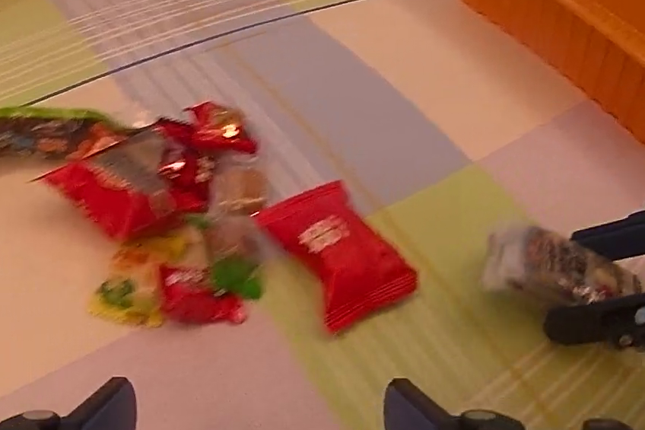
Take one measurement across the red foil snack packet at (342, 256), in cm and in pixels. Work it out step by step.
Actual size ≈ 6.3 cm
Edges: (301, 193), (377, 309)
Apparent size = √((377 - 301)² + (309 - 193)²) = 139 px
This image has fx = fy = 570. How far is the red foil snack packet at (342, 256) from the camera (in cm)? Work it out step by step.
Distance from the camera = focal length × actual size / apparent size = 570 × 6.3 / 139 = 25.8 cm
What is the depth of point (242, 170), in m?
0.275
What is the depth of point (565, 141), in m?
0.317
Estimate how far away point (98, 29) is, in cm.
37.1
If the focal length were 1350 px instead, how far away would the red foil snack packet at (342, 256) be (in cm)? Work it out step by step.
Distance from the camera = focal length × actual size / apparent size = 1350 × 6.3 / 139 = 61.2 cm
